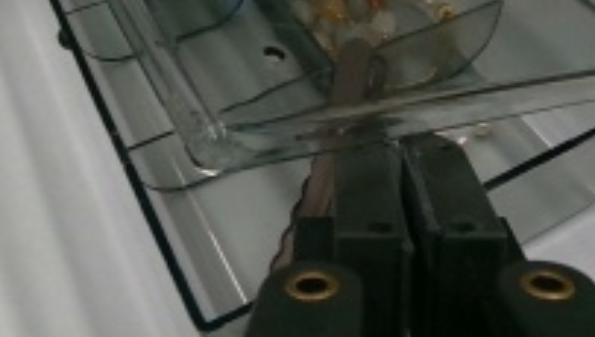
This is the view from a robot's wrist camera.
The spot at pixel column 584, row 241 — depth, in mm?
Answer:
169
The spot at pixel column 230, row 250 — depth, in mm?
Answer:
171
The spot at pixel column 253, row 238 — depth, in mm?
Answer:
172
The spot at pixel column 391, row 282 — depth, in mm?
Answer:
74
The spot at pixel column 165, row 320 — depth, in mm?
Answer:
161
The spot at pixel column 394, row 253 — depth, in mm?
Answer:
74
